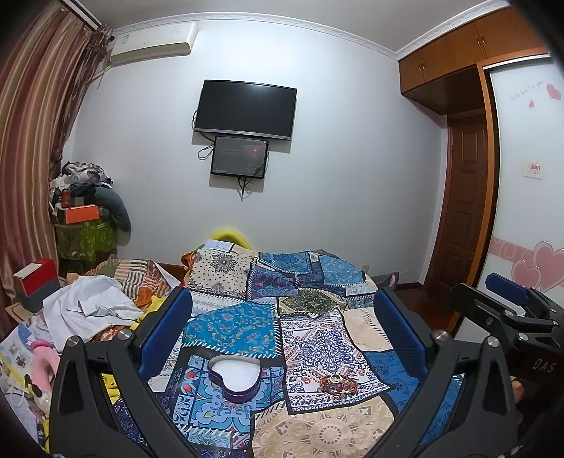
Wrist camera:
1. What's the z-distance of the purple heart-shaped tin @ <235, 379> from the camera?
1: 0.19 m 2: 0.30 m
2: 0.30 m
2. I need to know if pixel <349, 177> is closer than 4 m to the camera.
1: Yes 2: No
1: Yes
3. How far back from the lens is pixel <367, 235>?
1: 3.67 m 2: 2.61 m 3: 1.85 m 4: 5.17 m
3: 1.85 m
4. what depth is pixel <436, 299> at
1: 1.71 m 2: 2.48 m
1: 1.71 m
5. Which object, pixel <359, 194> or pixel <188, 121>, has more distance to the camera?
1: pixel <188, 121> 2: pixel <359, 194>
2: pixel <359, 194>
6. Please tell me the depth of pixel <346, 365> as seen from the camera.
1: 0.20 m 2: 0.34 m
2: 0.34 m
7. I'd like the distance from the camera to pixel <188, 167>.
1: 1.50 m 2: 0.86 m
1: 1.50 m
8. In three-dimensional space, how far apart are pixel <188, 121> and the purple heart-shaped tin @ <235, 379>?
1: 2.59 m 2: 1.68 m 3: 1.10 m
2: 1.68 m
